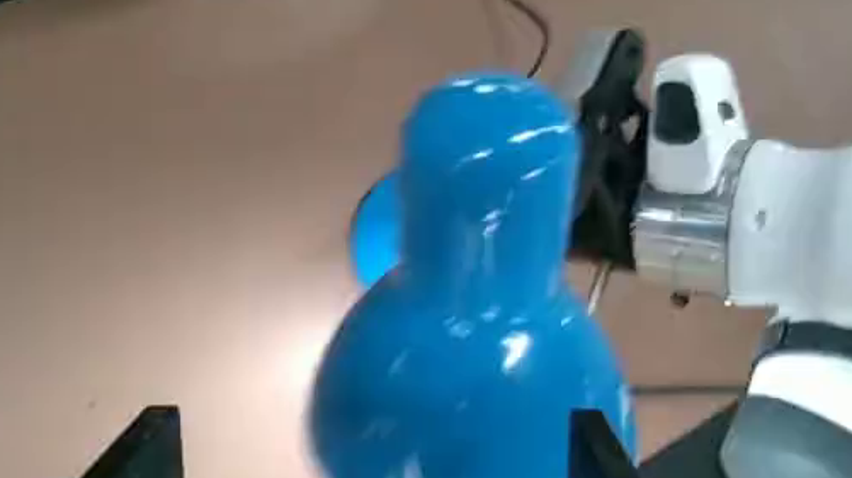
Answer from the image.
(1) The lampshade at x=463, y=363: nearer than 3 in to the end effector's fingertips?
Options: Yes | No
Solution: Yes
